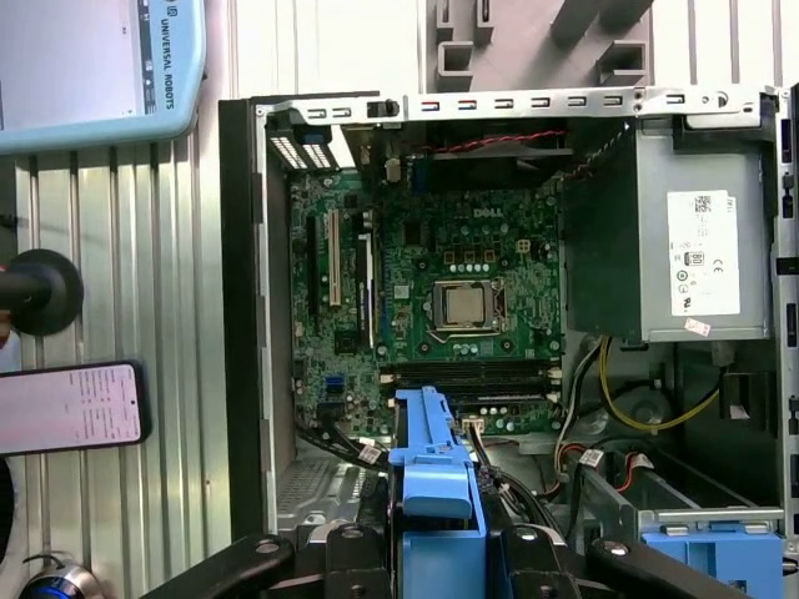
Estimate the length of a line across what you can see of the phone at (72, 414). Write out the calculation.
True span ≈ 7.7 cm
Endpoints: (68, 367), (76, 448)
Span in pixels = √((76 - 68)² + (448 - 367)²) = 81 px
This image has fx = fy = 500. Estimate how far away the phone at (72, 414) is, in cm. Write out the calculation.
Depth = focal length × true span / span in pixels = 500 × 7.7 / 81 = 47.5 cm
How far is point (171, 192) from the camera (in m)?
0.472
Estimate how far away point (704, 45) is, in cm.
46.1
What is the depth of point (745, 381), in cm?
30.9
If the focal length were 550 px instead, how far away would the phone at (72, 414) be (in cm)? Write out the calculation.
Depth = focal length × true span / span in pixels = 550 × 7.7 / 81 = 52.3 cm
